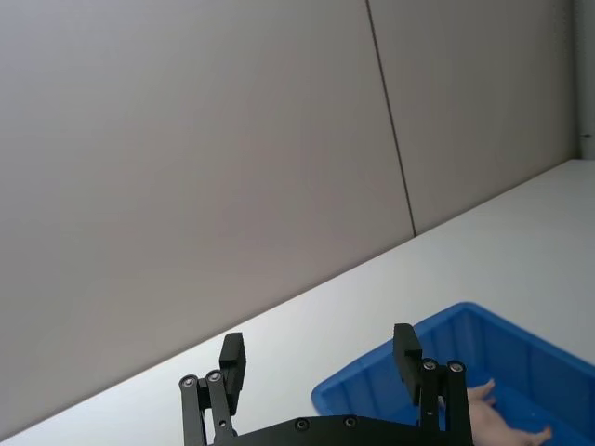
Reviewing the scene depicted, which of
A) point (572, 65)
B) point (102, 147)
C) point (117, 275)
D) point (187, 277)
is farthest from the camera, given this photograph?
point (572, 65)

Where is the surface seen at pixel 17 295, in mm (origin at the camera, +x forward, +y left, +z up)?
(429, 334, -93)

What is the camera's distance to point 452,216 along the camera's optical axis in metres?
0.690

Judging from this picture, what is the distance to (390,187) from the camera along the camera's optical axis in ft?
2.035

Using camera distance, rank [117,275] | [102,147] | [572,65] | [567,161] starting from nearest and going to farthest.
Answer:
[102,147] → [117,275] → [572,65] → [567,161]

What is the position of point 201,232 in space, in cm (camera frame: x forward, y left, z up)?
(50.6, 13.5, -2.1)

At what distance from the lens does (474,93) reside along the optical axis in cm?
65.1

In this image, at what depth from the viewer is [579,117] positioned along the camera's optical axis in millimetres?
755

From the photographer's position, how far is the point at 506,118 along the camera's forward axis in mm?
694

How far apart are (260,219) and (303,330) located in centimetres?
16.7

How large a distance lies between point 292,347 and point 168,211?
0.239 metres

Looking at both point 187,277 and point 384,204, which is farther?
point 384,204

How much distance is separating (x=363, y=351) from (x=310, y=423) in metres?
0.320

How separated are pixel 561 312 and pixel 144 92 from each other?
1.773 feet

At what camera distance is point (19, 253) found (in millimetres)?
423

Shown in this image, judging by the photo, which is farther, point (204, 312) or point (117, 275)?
point (204, 312)

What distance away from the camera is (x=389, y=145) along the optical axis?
23.71 inches

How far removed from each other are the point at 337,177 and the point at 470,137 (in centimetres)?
28.4

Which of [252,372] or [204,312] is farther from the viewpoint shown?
[204,312]

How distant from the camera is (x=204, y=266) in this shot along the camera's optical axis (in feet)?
1.695

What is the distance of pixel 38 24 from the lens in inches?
15.45

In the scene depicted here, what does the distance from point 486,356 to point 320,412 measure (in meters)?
0.171

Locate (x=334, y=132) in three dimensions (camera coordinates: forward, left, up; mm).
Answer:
(558, -53, 129)
